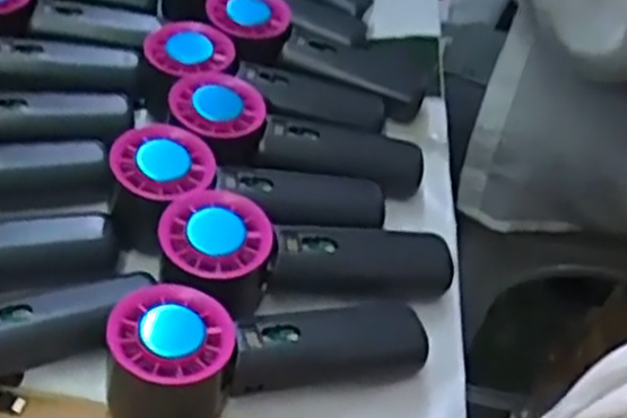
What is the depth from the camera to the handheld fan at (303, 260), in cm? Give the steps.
Edges: (157, 226), (450, 286)
Real size across the view ≈ 16.0 cm
Size in the image = √((450 − 157)² + (286 − 226)²) = 299 px
Focal length ≈ 820 px
Depth = focal length × real size / size in the image = 820 × 16.0 / 299 = 43.9 cm
